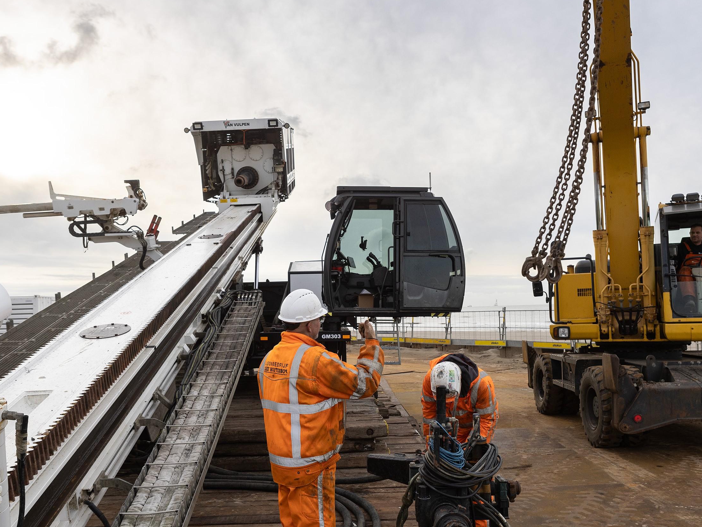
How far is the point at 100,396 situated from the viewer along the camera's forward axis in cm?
308

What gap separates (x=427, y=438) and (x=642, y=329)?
558 cm

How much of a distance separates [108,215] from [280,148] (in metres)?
5.35

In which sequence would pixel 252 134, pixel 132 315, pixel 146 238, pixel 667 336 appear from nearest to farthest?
pixel 132 315, pixel 146 238, pixel 667 336, pixel 252 134

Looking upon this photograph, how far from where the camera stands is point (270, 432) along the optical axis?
122 inches

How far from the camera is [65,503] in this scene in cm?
268

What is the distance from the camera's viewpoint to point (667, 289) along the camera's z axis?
24.9 ft

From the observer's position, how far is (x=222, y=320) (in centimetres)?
539

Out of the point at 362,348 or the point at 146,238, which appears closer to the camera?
the point at 362,348

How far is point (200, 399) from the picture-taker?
409cm

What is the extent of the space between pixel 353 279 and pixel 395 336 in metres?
16.6

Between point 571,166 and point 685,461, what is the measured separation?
3773mm

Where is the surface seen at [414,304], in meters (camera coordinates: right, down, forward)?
(0.67, 0.44, 6.20)

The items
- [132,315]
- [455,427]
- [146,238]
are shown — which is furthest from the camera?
[146,238]

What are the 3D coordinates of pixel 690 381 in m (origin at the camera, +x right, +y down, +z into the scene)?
(3.90, 1.37, 6.80)

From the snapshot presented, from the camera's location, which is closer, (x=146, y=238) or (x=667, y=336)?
(x=146, y=238)

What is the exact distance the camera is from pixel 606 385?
6775 mm

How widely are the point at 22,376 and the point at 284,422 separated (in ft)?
5.10

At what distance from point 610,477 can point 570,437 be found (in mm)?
1947

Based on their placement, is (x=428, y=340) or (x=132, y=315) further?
(x=428, y=340)

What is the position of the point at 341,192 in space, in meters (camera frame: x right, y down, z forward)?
(-0.12, -0.81, 6.62)

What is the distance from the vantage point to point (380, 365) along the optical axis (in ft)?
10.2

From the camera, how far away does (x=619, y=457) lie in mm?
7045
